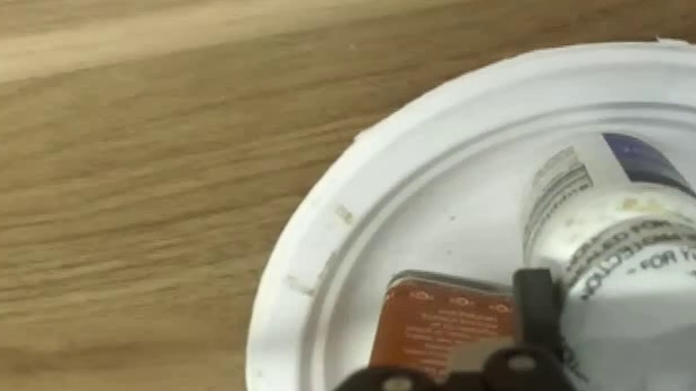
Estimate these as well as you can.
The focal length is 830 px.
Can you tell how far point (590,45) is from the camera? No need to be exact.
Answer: 19 cm
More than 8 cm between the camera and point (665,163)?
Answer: yep
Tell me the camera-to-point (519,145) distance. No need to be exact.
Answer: 22 cm
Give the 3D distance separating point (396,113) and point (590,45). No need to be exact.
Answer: 5 cm
